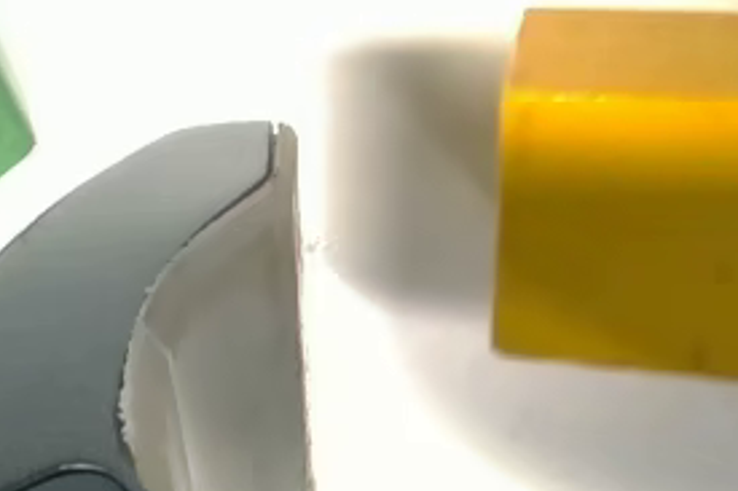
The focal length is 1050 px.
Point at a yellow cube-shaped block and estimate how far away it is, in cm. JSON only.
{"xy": [666, 138], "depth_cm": 13.1}
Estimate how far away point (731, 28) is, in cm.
15.2
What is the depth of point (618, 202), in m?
0.136
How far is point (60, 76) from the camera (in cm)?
19.6
